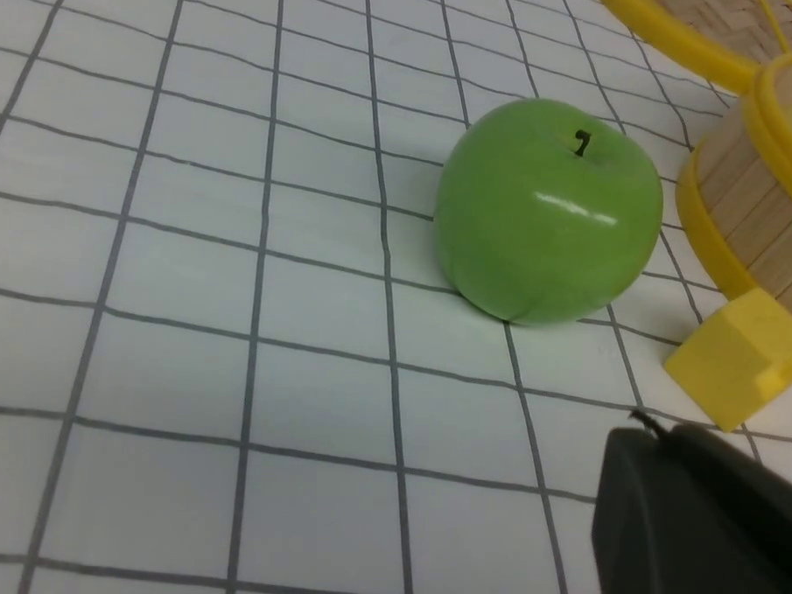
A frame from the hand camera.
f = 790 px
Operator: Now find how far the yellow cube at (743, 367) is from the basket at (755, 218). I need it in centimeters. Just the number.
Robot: 9.3
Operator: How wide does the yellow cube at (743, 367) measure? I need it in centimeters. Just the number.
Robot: 4.8
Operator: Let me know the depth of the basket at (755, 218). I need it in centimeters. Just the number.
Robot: 34.5
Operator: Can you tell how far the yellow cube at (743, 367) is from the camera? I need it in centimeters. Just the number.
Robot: 28.4
